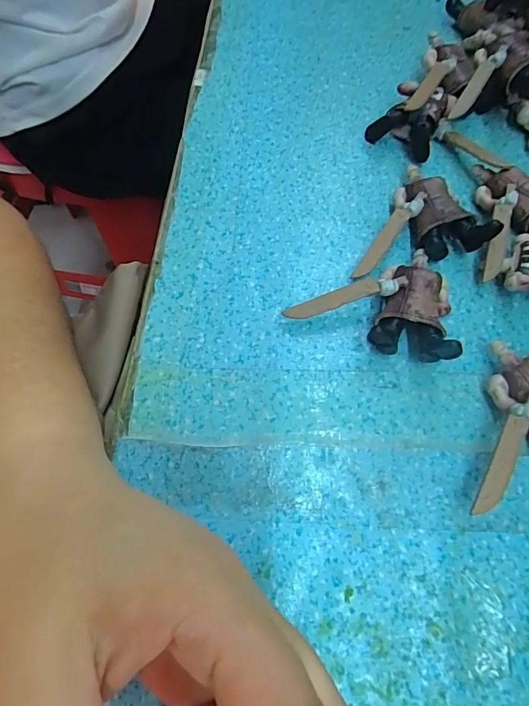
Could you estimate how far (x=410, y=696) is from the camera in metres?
0.15

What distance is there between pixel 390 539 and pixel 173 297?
14.5cm

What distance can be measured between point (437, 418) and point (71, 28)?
1.763ft

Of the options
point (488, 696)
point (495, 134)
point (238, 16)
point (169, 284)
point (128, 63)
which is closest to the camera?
point (488, 696)

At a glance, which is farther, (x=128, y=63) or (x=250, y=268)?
(x=128, y=63)

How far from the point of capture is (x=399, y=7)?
0.32m

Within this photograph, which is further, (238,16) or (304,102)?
(238,16)

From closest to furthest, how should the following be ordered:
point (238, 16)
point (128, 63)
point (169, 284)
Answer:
point (169, 284) → point (238, 16) → point (128, 63)

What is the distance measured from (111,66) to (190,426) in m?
0.50

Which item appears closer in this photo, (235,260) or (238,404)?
(238,404)

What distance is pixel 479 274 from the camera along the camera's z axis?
0.745 ft

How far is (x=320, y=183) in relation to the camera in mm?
248

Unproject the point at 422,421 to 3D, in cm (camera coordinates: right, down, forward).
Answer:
(7.0, 3.0, 19.5)

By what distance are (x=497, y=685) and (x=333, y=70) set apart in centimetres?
33.4

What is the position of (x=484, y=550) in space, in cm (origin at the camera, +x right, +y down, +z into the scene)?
(8.8, 7.9, 17.4)

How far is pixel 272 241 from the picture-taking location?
0.23 meters

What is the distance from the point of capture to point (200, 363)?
0.20 m

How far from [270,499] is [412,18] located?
34.6 centimetres

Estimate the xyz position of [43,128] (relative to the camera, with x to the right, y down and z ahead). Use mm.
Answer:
(-247, -251, 489)

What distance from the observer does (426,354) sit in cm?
19.5

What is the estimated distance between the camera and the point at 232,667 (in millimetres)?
96

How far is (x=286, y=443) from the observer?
18.6 cm

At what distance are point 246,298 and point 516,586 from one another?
0.17 meters
